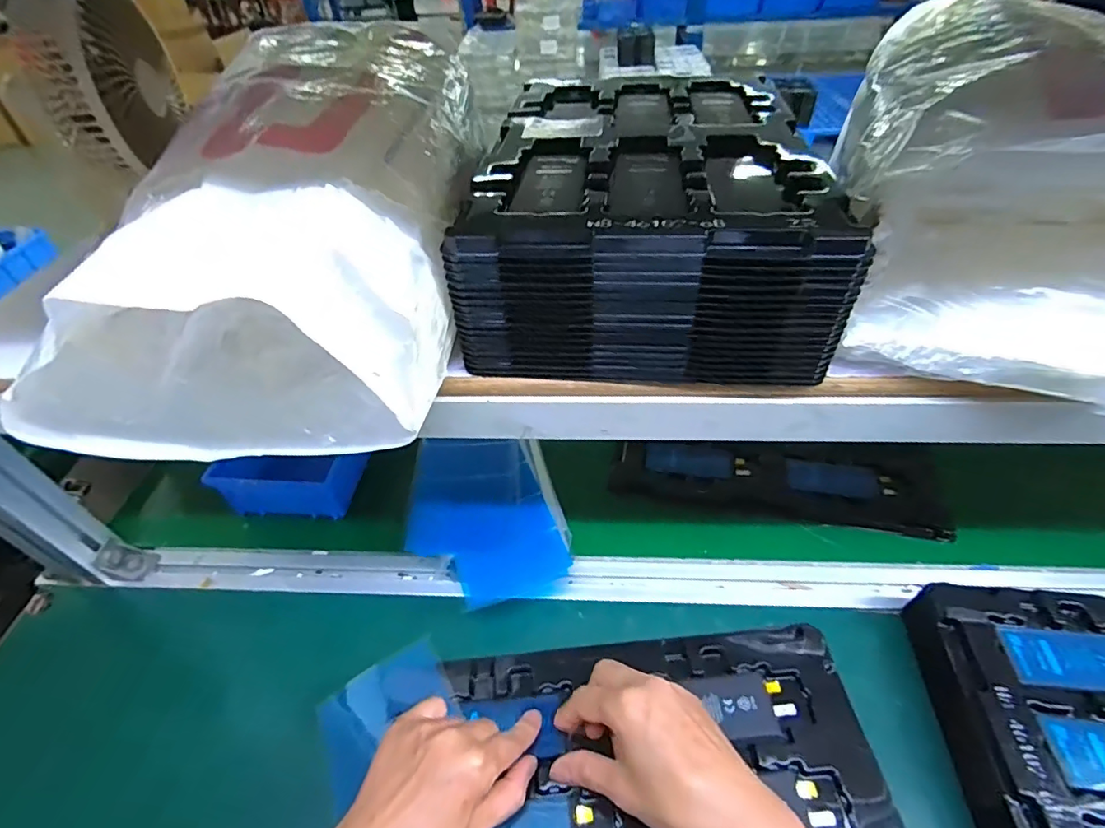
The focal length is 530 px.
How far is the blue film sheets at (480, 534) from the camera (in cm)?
50.7
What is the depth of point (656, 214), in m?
0.370
